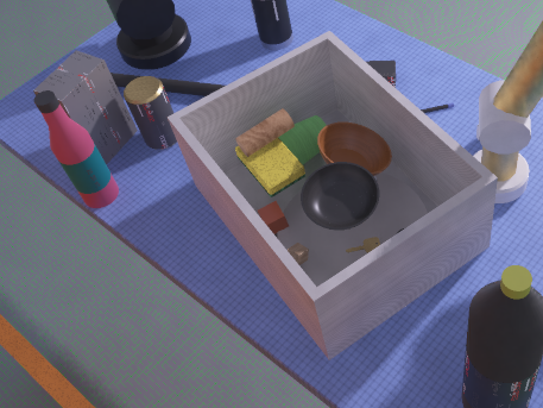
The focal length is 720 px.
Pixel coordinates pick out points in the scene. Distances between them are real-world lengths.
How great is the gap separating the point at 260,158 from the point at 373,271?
297 millimetres

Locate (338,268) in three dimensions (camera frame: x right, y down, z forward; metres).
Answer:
(0.101, 0.097, 1.093)

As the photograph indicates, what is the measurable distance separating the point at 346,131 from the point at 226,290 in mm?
309

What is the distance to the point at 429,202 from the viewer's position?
1.139 metres

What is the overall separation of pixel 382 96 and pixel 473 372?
1.505 feet

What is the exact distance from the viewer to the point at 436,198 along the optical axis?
3.665 feet

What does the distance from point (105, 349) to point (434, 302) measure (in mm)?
1163

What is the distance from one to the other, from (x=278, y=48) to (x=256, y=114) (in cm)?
28.0

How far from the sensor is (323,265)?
3.600ft

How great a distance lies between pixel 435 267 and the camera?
1012mm

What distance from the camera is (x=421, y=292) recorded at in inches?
40.94

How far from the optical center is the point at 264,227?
959 mm

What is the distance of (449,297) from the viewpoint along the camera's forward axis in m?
1.036

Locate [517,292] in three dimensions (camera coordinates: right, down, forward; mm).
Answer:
(240, 87, 685)

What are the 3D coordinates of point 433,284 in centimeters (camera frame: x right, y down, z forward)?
(23.8, 12.0, 104.7)

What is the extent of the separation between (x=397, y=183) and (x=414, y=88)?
0.236 metres

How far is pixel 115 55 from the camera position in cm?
149.0

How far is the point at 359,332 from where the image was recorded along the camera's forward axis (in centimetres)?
101.1
